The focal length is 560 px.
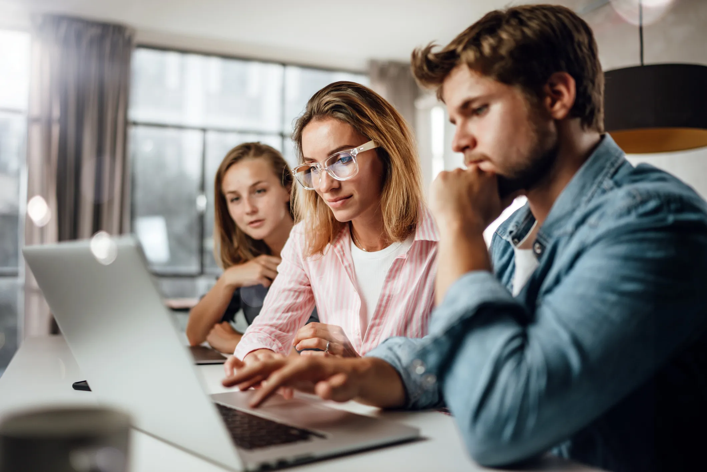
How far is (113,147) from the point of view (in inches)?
187

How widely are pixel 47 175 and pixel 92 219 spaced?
0.49 meters

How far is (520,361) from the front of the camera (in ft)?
1.94

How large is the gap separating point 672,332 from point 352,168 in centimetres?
90

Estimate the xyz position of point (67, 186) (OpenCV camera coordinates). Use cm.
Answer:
(-234, -40, 458)

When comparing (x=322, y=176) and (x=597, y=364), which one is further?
(x=322, y=176)

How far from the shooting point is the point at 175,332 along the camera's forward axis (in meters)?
0.52

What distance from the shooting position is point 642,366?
62 centimetres

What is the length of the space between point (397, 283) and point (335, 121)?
44 cm

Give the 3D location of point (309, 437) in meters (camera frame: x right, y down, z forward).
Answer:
(-0.05, 0.23, 0.64)

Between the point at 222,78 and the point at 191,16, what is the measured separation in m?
0.76

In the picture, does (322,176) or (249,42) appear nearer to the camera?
(322,176)

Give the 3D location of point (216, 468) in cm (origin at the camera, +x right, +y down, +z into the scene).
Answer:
(-14, 24, 58)

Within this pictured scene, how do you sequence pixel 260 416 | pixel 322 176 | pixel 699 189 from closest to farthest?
pixel 260 416 < pixel 322 176 < pixel 699 189

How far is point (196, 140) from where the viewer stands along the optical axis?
5156 millimetres

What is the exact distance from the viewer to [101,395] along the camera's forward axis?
2.58 ft

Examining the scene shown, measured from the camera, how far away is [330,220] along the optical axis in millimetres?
1534

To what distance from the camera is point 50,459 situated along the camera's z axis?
36cm

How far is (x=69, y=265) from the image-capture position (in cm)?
67

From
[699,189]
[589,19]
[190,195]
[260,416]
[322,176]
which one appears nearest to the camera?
[260,416]

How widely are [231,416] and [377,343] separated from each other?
65cm

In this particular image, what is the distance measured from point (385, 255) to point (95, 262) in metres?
0.92

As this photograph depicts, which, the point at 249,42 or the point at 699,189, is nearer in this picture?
the point at 699,189
